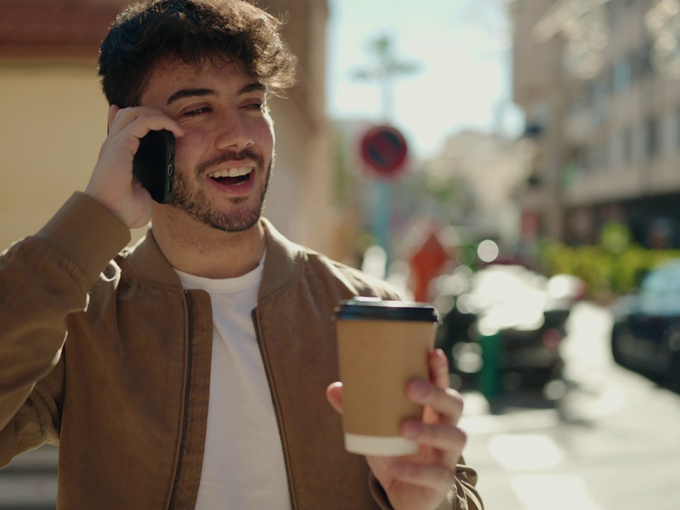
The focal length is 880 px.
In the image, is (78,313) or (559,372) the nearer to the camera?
(78,313)

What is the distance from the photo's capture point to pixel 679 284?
1117 centimetres

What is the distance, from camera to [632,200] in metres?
44.9

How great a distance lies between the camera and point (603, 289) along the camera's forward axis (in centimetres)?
2705

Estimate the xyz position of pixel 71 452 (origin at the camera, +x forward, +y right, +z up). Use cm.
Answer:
(193, -58, -43)

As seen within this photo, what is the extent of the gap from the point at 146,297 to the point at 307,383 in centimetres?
44

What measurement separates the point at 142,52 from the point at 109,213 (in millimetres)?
702

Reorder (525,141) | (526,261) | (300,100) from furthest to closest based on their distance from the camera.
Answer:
(525,141)
(526,261)
(300,100)

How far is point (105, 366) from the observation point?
1954mm

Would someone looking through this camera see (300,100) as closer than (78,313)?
No

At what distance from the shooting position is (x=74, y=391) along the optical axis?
1.95m

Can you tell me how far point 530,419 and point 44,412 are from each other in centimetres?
788

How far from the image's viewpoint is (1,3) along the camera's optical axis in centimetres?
901

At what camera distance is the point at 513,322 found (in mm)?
11005

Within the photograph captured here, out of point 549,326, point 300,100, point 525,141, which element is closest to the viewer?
point 549,326

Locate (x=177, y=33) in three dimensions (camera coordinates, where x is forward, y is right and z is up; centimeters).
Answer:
(215, -40, 54)

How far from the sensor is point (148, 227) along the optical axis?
237cm

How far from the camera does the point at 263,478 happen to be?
196 centimetres

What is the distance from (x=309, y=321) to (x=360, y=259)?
2302 centimetres

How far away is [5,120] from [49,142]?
0.44 metres

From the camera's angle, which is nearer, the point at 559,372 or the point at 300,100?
the point at 559,372

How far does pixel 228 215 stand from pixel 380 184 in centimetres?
1103

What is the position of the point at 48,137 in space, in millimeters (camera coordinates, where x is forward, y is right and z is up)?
(8185, -2687, 1088)
